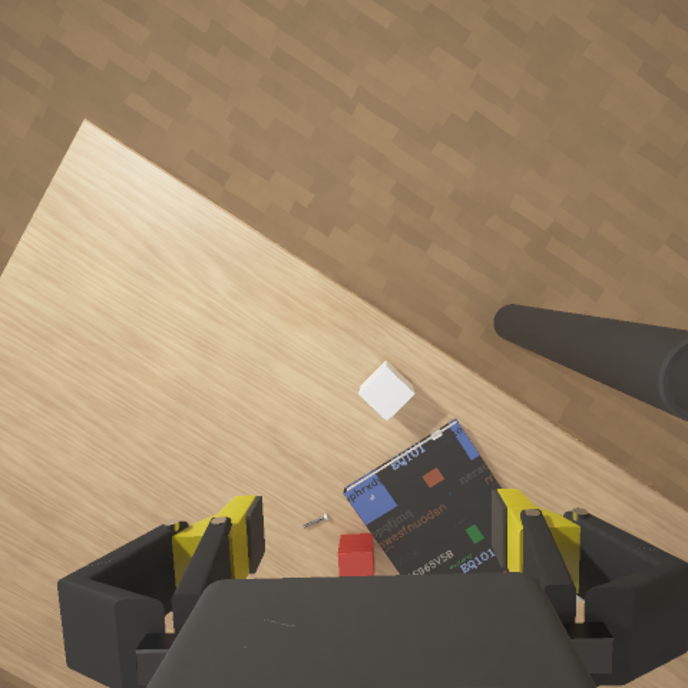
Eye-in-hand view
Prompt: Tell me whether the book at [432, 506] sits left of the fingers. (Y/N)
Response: N

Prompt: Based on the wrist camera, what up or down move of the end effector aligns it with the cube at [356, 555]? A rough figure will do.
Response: down 18 cm

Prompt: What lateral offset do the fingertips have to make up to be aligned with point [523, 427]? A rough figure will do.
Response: right 15 cm

